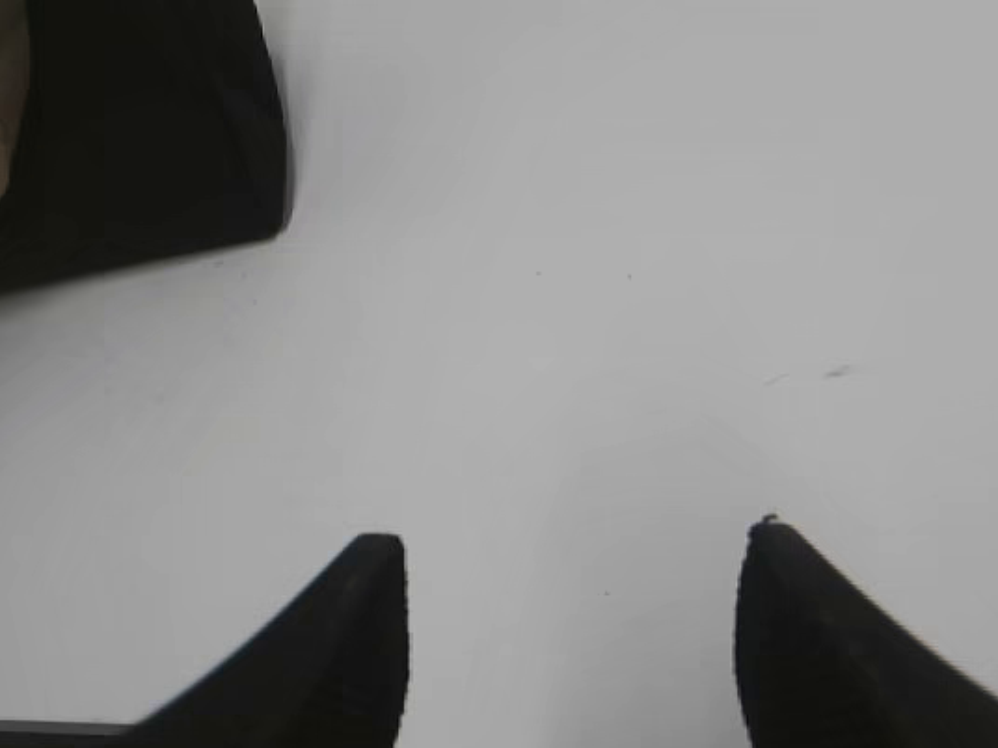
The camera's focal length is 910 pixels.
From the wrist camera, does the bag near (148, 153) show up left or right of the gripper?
left

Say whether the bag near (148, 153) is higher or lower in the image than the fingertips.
higher

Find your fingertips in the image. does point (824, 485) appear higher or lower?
higher

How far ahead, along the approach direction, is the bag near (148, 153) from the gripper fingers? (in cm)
30.9 cm

